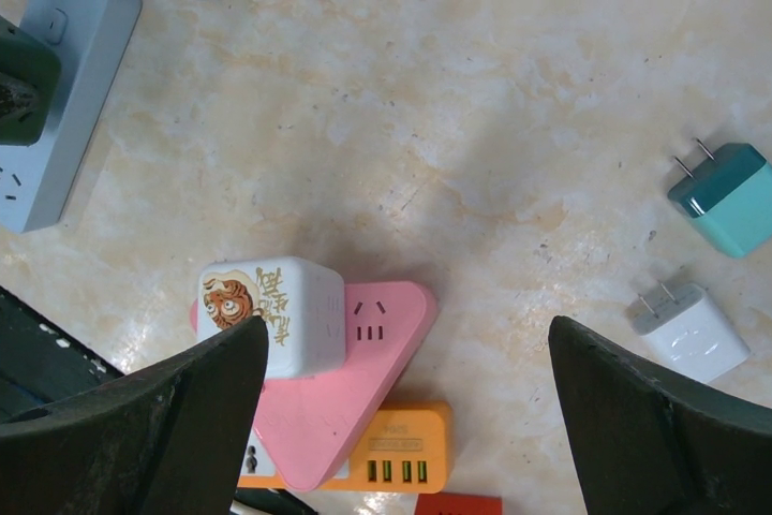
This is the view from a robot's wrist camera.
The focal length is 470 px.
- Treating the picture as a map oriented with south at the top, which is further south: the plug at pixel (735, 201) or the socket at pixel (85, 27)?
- The socket
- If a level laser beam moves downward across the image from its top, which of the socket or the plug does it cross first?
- The socket
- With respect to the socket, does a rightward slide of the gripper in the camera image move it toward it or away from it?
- Away from it
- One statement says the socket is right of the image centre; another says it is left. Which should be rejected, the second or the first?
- The first
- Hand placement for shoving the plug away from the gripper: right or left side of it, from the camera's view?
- Left
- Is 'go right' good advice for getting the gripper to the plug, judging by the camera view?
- Yes
